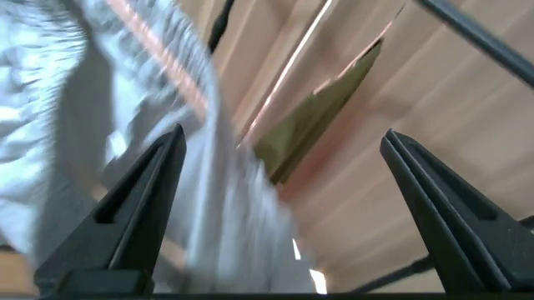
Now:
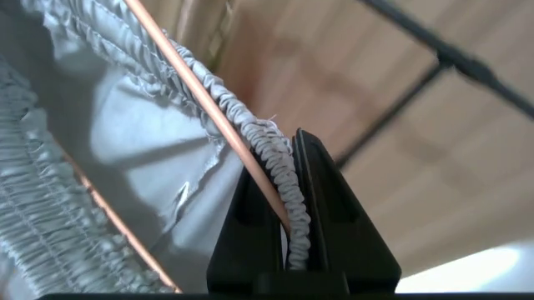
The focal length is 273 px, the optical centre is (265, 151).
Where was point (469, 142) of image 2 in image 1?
out of view
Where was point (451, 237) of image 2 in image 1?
out of view
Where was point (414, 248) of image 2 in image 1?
out of view
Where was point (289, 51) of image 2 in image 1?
[400, 115]
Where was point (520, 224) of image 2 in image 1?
out of view
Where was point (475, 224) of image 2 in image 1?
out of view
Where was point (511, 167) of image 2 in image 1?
out of view
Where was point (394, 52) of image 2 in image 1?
out of view
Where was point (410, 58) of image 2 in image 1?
out of view
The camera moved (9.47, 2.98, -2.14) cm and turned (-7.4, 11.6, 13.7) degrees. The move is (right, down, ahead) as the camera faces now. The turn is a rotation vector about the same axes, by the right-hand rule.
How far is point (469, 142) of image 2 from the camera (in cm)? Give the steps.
Match in image 1: out of view, so can't triangulate
Estimated depth ~ 78.5 cm
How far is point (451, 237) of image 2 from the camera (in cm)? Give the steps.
Match in image 1: out of view, so can't triangulate
Estimated depth ~ 103.4 cm
